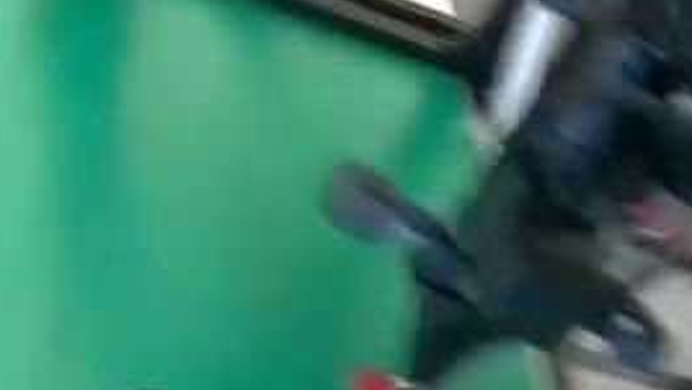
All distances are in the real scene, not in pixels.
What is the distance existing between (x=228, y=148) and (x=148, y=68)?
0.088 metres

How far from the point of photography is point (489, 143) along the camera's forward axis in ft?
2.447

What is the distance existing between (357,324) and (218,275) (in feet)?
0.303

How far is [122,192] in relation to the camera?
504 millimetres

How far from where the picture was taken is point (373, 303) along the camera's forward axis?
538 mm

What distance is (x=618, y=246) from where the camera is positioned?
1.280 feet

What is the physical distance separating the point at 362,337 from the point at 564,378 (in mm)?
149

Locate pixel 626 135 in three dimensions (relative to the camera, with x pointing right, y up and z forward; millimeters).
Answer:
(117, 24, 383)

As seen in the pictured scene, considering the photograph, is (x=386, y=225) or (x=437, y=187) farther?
(x=437, y=187)

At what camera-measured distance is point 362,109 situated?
69.2 cm

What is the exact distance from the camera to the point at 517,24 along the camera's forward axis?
772 millimetres

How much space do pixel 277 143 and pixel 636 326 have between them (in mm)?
285

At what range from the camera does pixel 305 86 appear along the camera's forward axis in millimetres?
679

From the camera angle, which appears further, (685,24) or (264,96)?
(264,96)

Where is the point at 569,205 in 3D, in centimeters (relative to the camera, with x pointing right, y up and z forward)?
(9.7, -0.6, 39.1)

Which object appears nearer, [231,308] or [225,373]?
[225,373]

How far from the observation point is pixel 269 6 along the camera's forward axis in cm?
74.1

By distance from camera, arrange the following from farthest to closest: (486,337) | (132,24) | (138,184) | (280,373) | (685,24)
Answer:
(132,24), (138,184), (280,373), (486,337), (685,24)

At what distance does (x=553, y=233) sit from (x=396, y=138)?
31.7 centimetres

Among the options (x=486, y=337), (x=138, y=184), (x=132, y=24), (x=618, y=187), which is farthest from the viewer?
(x=132, y=24)

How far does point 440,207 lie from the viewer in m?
0.648

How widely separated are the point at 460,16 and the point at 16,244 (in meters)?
0.524

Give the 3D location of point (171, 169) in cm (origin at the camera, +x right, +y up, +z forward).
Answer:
(-11.4, 1.7, 53.7)
